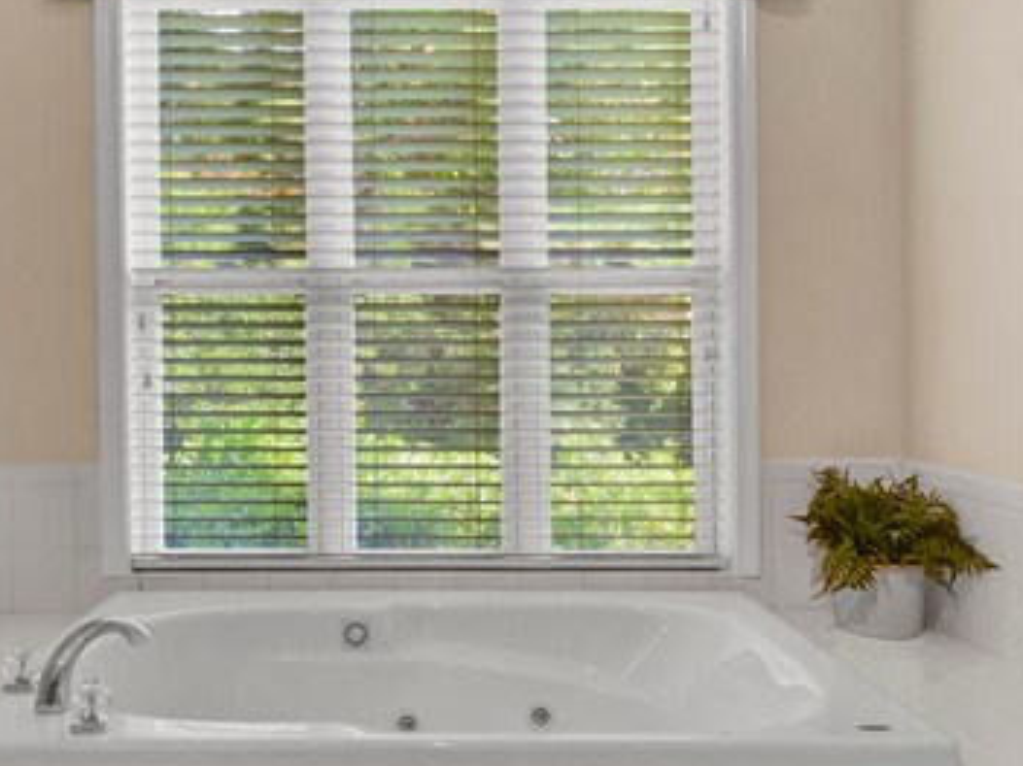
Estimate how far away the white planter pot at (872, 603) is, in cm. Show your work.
Edge pixels: (829, 599), (926, 599)
Real size ≈ 20.7 cm
Size in the image = 926 − 829 = 97 px
Focal length ≈ 1100 px
Distance from the camera = focal length × real size ÷ size in the image = 1100 × 20.7 ÷ 97 = 234.7 cm
